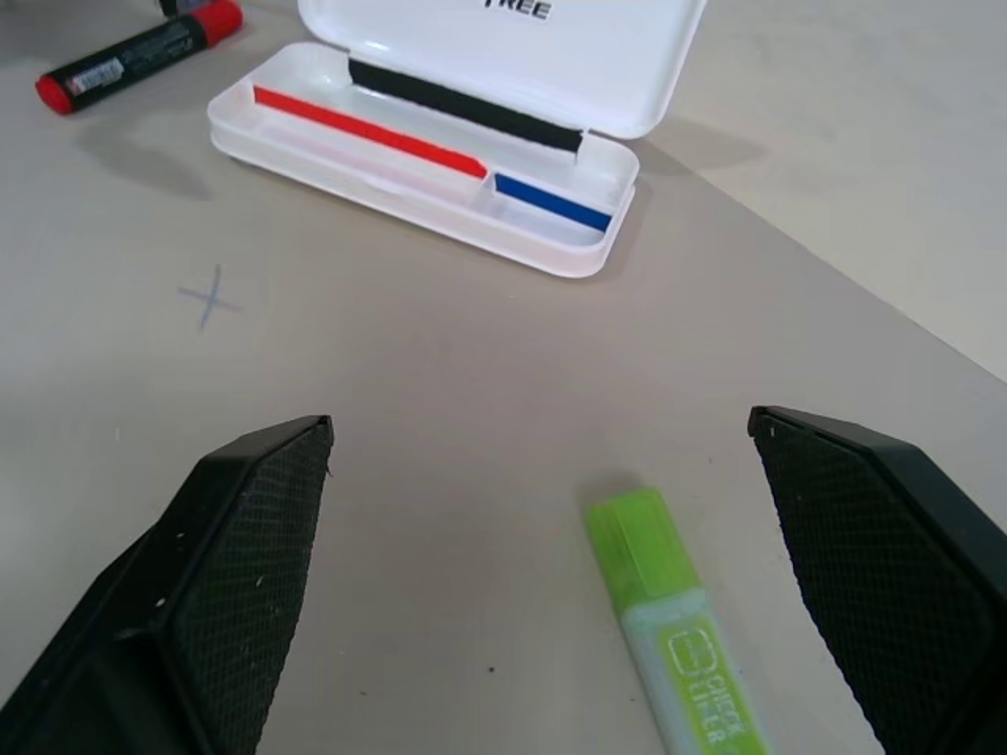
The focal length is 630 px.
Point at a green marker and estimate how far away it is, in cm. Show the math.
Pixel: (677, 645)
Endpoints: (632, 651), (713, 617)
Apparent span = √((713 − 632)² + (651 − 617)²) = 88 px
Real span ≈ 2.5 cm
Depth = focal length × real span / apparent span = 630 × 2.5 / 88 = 17.9 cm
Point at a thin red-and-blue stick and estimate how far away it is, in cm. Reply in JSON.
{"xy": [413, 150], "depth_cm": 29.3}
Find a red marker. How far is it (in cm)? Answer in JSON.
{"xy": [139, 58], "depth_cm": 31.2}
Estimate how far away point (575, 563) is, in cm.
19.6
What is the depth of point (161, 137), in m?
0.29
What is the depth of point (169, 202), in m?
0.27
